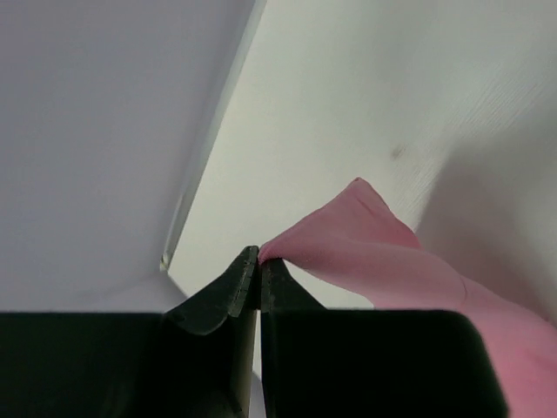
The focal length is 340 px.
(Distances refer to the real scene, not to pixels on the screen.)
> Distance of the point at x=50, y=348 relative to the point at x=77, y=221?
53.6 centimeters.
> Is the point at x=77, y=221 less than 70 centimeters from the camera? Reply YES or NO.
YES.
> Depth to the point at x=50, y=348, please.
3.2 centimeters.
> Are the camera and the point at x=161, y=37 more than 20 centimeters apart? Reply YES or NO.
YES.
> Give the depth of the point at x=46, y=152 relative to the camera.
39.5 centimeters.
> What's the depth of the point at x=53, y=264 in this frame?
50.9 centimeters.
> Which one is farther, camera-wise: the point at x=53, y=204 or the point at x=237, y=148?
The point at x=237, y=148.
